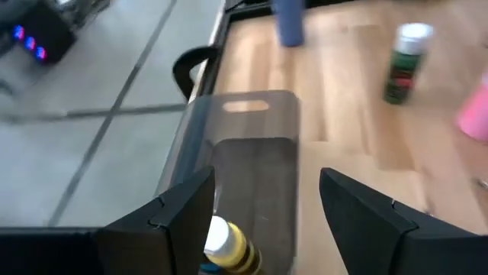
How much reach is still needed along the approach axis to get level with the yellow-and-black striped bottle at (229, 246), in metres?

around 0.059 m

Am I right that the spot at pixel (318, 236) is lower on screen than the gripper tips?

yes

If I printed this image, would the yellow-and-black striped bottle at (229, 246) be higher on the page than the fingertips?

no

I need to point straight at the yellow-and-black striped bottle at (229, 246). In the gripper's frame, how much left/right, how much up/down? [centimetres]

2.3 cm to the left; 9.2 cm down

